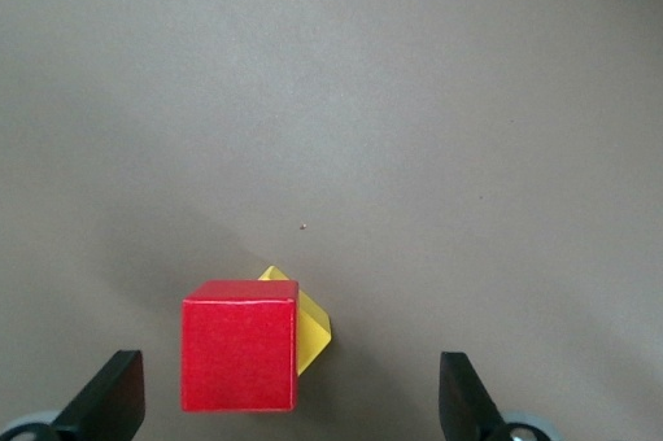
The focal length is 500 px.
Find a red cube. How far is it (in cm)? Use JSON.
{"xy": [239, 346], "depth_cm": 21.3}
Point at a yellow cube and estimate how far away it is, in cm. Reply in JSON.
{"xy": [315, 326], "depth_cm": 26.7}
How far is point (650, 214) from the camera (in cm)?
32.5
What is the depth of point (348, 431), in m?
0.32
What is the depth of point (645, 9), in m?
0.33
